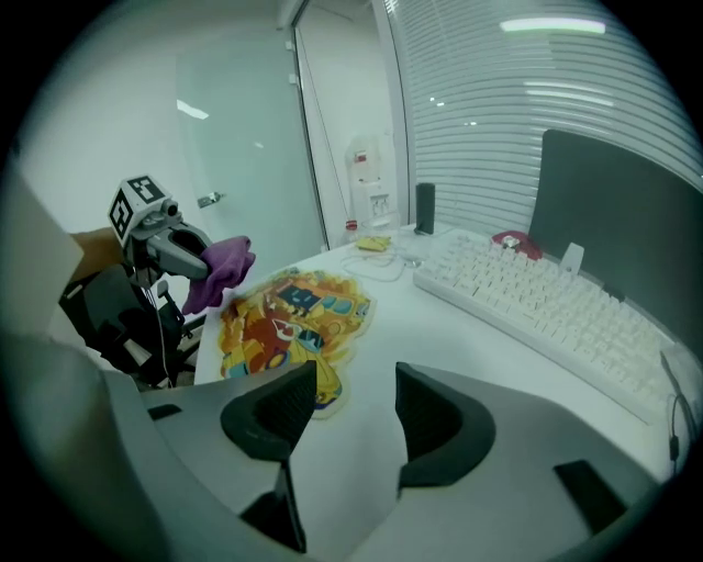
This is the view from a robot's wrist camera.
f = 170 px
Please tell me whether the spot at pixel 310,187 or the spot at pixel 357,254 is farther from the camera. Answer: The spot at pixel 310,187.
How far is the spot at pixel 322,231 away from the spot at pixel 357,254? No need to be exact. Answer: About 115cm.
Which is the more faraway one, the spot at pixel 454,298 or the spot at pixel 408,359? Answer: The spot at pixel 454,298.
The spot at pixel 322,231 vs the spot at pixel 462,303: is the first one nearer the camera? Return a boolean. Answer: False
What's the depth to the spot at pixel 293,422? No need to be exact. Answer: About 8cm.
